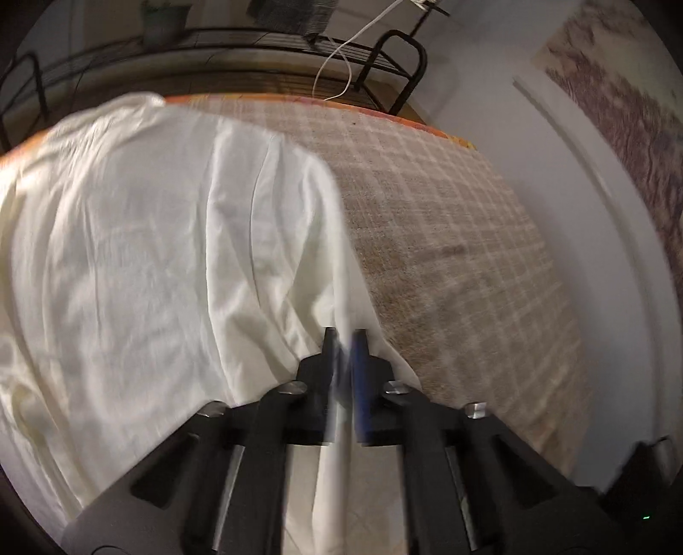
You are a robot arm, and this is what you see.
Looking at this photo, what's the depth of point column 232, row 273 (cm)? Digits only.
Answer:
14.2
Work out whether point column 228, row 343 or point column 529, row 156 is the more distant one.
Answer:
point column 529, row 156
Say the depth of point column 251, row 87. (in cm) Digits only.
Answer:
76.7
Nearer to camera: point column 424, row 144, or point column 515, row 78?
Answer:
point column 424, row 144
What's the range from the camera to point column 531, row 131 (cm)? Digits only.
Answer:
69.0
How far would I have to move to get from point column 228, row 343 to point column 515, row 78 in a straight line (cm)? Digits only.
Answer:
121.7
